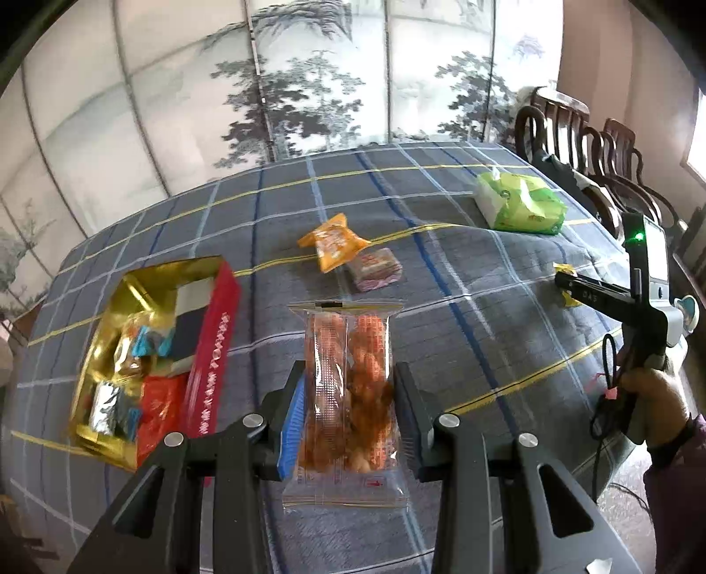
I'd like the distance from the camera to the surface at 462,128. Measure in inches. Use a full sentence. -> In this image, the depth of the surface at 462,128 is roughly 39.8 inches.
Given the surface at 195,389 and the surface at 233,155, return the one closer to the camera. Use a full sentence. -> From the camera's viewpoint, the closer of the surface at 195,389 and the surface at 233,155 is the surface at 195,389.
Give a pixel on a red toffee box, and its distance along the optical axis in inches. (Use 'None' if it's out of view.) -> 208,367, 8.2 inches
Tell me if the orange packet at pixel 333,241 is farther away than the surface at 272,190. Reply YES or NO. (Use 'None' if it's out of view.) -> NO.
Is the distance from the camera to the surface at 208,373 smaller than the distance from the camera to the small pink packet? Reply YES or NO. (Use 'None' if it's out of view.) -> YES.
